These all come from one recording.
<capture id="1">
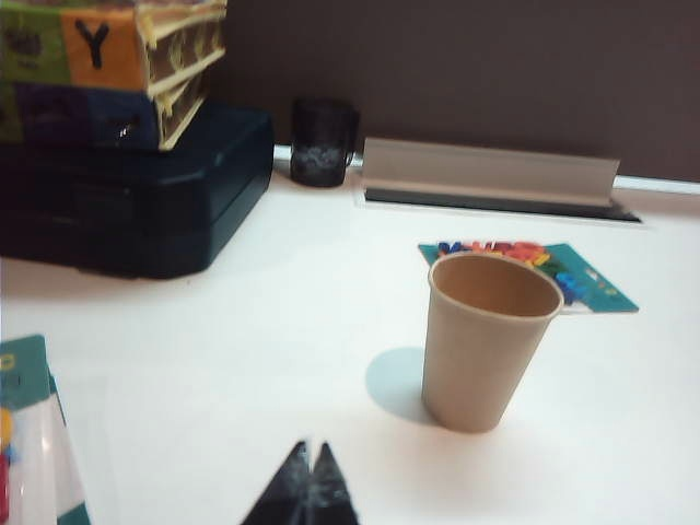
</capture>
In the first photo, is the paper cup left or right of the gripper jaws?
Right.
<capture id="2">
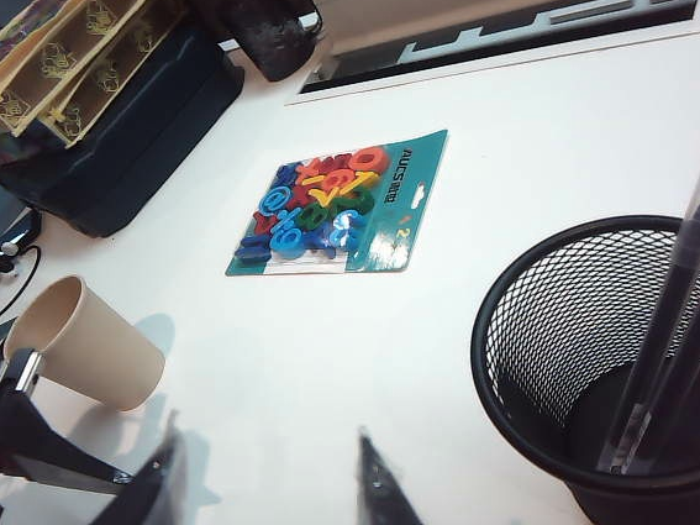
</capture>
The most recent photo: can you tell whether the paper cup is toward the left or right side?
Left.
